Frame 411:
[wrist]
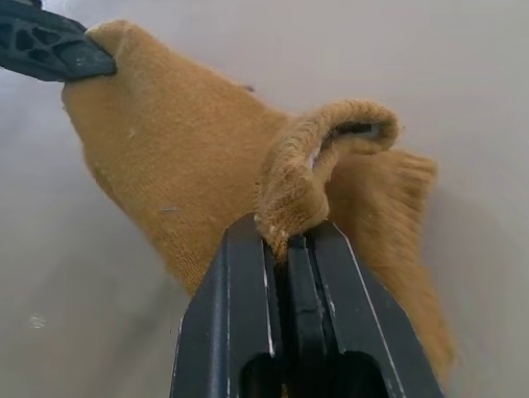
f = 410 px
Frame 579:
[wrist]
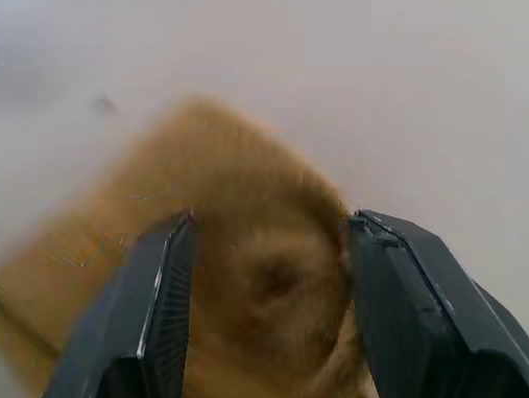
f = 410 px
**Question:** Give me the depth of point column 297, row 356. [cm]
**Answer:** Roughly 9.2 cm.

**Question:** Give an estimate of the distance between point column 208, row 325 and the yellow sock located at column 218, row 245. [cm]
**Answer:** About 1.9 cm.

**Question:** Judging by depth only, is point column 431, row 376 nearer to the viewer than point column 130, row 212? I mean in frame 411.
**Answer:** yes

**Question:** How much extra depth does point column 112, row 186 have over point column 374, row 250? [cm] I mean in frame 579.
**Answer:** Estimated 2.4 cm.

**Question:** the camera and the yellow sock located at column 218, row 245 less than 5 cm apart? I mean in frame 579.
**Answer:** no

